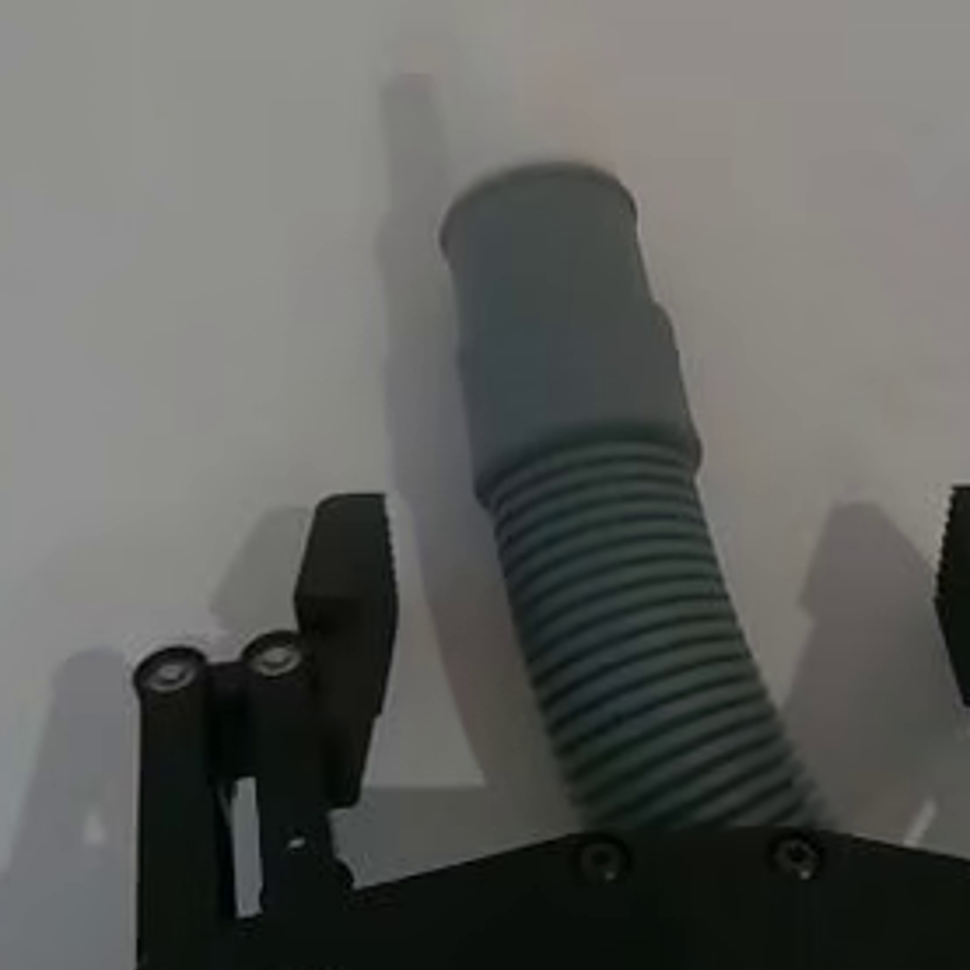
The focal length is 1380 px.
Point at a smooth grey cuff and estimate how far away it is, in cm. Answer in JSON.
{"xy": [555, 295], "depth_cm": 15.3}
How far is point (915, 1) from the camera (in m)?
0.194
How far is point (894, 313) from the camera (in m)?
0.171
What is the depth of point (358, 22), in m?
0.177
